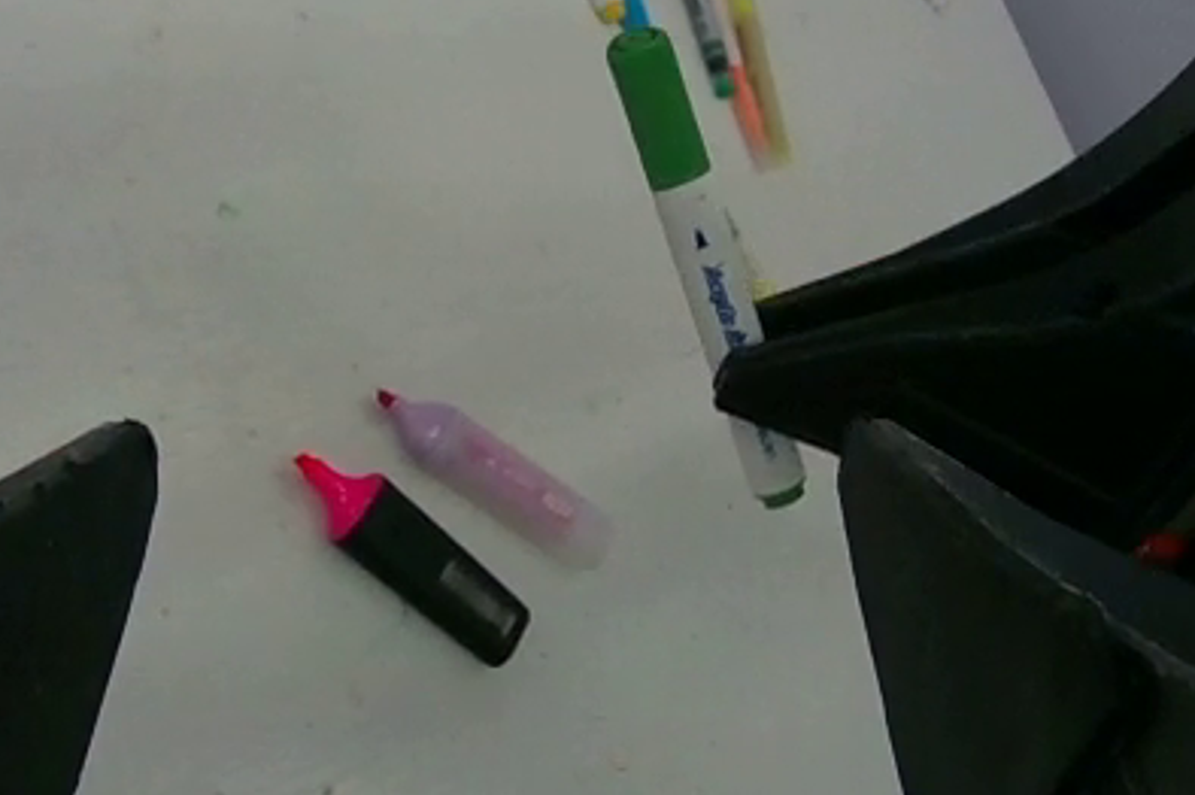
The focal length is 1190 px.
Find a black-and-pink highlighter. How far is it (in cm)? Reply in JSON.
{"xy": [380, 526], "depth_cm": 37.8}
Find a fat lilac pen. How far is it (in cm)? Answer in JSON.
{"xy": [447, 441], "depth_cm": 40.4}
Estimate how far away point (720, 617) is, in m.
0.466
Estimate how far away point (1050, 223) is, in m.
0.227
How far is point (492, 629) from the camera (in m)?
0.392
